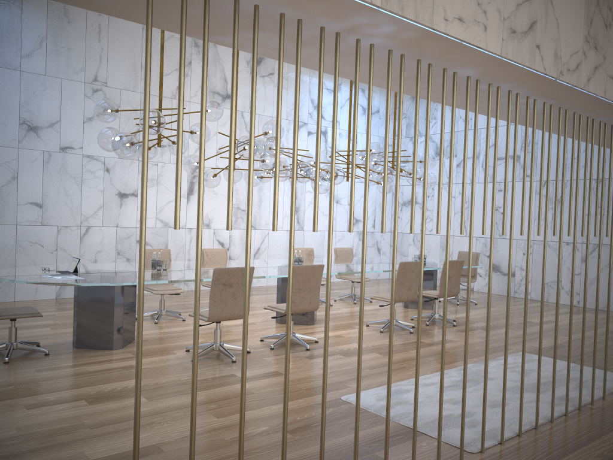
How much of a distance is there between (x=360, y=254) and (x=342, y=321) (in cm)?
571

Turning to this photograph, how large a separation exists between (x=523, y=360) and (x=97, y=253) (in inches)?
305

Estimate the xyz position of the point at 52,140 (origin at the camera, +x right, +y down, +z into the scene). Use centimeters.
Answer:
(-428, -151, 895)

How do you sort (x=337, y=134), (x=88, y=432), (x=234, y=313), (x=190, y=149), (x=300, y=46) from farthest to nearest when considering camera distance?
(x=337, y=134) > (x=190, y=149) > (x=234, y=313) > (x=88, y=432) > (x=300, y=46)

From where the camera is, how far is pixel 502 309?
9688mm

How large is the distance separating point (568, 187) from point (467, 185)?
2.34 meters

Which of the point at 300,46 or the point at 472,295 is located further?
the point at 472,295

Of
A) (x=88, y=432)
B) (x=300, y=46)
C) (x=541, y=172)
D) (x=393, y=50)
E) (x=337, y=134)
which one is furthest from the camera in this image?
(x=337, y=134)

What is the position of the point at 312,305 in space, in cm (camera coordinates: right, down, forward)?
(8, 90, 633)

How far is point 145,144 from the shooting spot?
2019 millimetres

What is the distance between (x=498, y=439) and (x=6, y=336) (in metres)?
5.56

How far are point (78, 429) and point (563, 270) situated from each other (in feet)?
32.0

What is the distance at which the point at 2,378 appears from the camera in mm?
4760

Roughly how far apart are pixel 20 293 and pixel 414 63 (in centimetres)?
794

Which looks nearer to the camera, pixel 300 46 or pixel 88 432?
pixel 300 46

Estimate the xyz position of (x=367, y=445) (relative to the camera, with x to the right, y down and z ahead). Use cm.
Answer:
(42, 147, 361)

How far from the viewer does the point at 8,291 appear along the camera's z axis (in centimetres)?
862

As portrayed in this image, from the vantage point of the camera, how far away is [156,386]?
4702 mm

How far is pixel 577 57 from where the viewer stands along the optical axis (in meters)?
3.62

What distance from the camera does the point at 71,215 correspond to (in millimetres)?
9185

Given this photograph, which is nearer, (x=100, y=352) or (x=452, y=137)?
(x=452, y=137)

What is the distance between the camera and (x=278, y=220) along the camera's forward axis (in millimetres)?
11951

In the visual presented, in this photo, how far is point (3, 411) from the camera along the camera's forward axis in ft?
13.1
